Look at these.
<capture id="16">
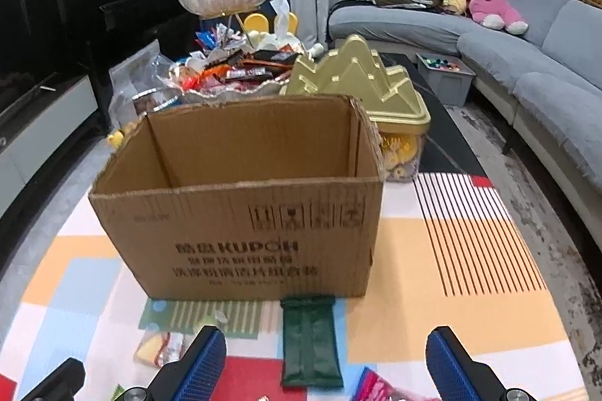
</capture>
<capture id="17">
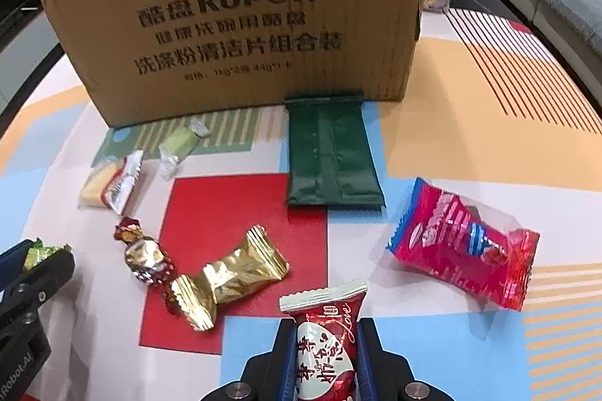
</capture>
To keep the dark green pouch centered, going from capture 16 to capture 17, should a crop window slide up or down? up
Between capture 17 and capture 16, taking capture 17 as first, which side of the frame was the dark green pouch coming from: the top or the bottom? the top
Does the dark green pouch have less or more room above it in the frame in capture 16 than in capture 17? more
